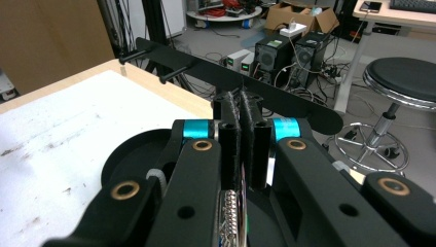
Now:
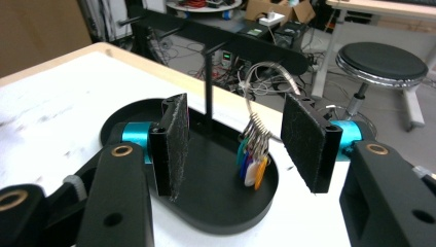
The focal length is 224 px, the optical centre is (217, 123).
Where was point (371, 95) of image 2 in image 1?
[401, 111]
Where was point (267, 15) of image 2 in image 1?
[288, 26]
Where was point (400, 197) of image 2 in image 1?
on the gripper
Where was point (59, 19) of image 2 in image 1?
[83, 30]
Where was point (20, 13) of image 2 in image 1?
[48, 26]
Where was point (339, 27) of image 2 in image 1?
[366, 38]
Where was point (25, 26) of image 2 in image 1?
[52, 37]
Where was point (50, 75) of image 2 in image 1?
[63, 96]
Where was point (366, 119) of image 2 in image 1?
[396, 141]
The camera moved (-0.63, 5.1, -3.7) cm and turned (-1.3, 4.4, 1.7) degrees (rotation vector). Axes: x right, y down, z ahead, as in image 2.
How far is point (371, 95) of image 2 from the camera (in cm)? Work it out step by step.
In image 1: (401, 111)
Lens distortion: small
Corrected for the turn = (401, 111) rotated by (1.3, -4.4, -1.7) degrees = (374, 102)
Parallax in y = 102 − 95 = 7 px, too small to triangulate
Depth ≈ 161.9 cm
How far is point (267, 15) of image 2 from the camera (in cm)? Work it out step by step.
In image 1: (288, 26)
Lens distortion: small
Corrected for the turn = (288, 26) rotated by (1.3, -4.4, -1.7) degrees = (267, 20)
Parallax in y = 20 − 15 = 5 px, too small to triangulate
Depth ≈ 162.6 cm
